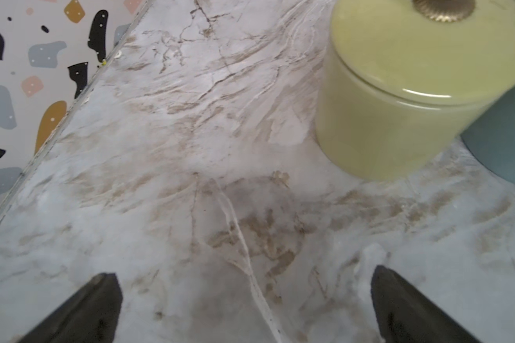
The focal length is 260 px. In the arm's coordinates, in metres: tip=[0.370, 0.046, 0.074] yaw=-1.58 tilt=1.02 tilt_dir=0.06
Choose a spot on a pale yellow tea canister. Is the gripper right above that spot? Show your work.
Pale yellow tea canister: at (434, 46)
Going straight down, the gripper lands at: (259, 292)
Offset right in the picture ≈ 0.076 m
Offset up in the picture ≈ 0.074 m
Picture right, in the arm's axes = (cos(yaw), sin(yaw)) = (cos(-1.58), sin(-1.58)) = (-0.009, -1.000)
Picture up, in the arm's axes = (-sin(yaw), cos(yaw)) = (1.000, -0.009)
Move = offset right × picture right + offset up × picture up = 0.076 × (-0.009, -1.000) + 0.074 × (1.000, -0.009) = (0.073, -0.077) m
New position = tip + move = (0.370, 0.046) + (0.073, -0.077) = (0.443, -0.031) m
Distance to move = √(0.073² + (-0.077)²) = 0.106 m
Lined up (within 0.02 m)? 0.106 ≥ 0.02, so no
